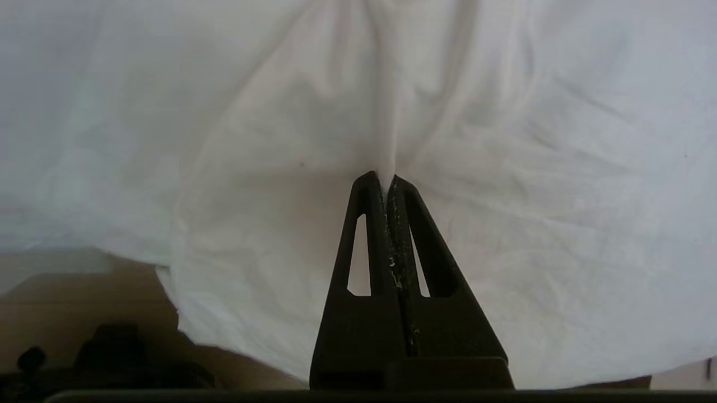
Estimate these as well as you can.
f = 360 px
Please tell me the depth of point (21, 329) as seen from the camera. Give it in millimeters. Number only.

565

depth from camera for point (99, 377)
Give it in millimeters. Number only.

467

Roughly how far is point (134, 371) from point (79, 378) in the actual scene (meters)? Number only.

0.062

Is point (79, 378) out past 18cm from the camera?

yes

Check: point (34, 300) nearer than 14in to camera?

no

